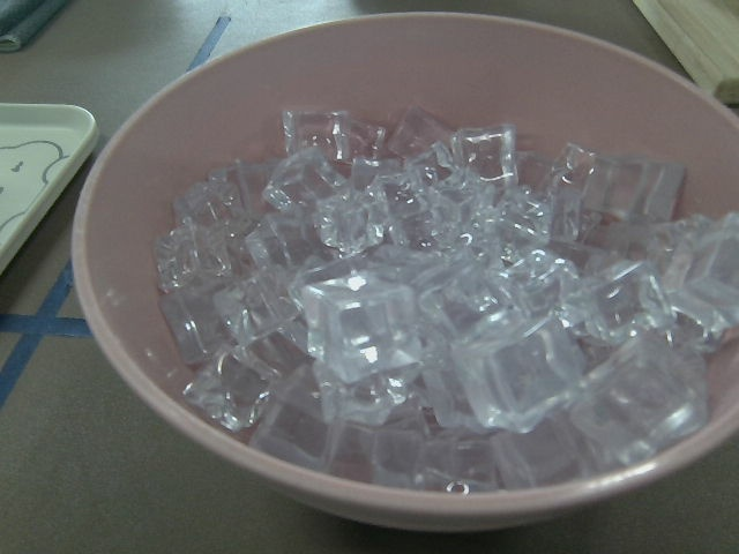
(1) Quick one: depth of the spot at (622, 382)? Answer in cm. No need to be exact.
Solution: 13
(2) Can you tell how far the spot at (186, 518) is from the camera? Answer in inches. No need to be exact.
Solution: 7
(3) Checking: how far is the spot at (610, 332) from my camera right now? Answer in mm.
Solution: 148
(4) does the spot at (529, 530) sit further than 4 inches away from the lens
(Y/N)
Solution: Y
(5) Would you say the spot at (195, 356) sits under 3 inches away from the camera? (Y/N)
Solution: N
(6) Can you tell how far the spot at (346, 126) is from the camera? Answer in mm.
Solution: 237
